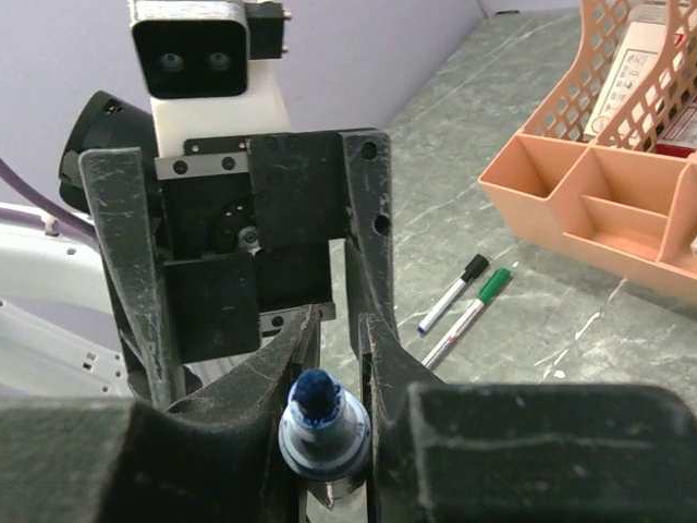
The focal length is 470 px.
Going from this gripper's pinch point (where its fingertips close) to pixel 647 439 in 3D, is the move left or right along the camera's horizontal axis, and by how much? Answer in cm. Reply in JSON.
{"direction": "right", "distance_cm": 2.2}

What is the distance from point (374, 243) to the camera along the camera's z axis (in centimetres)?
19.7

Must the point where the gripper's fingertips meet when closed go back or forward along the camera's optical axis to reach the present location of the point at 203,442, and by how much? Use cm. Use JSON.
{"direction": "back", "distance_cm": 10.3}

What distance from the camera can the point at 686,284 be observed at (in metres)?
0.337

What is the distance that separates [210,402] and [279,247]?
14.3 cm

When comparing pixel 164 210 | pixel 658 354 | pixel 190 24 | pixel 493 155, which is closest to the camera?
pixel 190 24

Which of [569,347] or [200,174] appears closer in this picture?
[200,174]

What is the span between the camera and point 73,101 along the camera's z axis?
0.616 m

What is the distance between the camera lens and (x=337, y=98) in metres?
0.777

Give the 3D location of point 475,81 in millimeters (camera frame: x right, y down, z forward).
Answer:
(196, -278, 721)

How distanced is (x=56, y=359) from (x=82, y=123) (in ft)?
0.870

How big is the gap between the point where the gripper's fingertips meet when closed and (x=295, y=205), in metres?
0.077

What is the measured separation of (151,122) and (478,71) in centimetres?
60.6

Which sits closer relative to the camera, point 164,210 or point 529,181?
point 164,210

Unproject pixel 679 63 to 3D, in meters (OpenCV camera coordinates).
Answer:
(0.298, -0.178, 0.413)

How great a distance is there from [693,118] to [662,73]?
0.168 ft

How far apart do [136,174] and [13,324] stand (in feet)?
1.041

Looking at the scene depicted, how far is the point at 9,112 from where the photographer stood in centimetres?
58.9

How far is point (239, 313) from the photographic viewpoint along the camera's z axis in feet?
0.689

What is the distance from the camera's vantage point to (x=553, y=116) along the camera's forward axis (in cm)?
46.5

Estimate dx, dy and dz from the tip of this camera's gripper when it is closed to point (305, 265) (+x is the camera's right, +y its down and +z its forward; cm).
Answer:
(-1.8, -1.6, 7.3)

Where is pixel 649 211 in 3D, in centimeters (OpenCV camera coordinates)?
(23.1, -3.8, 35.4)

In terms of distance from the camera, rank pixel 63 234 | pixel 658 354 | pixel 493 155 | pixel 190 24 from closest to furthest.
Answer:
pixel 190 24 < pixel 63 234 < pixel 658 354 < pixel 493 155

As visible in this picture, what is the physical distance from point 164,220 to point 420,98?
2.232 feet

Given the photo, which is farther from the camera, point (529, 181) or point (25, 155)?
point (25, 155)

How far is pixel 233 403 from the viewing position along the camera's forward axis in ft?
0.244

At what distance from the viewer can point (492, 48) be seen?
29.37 inches
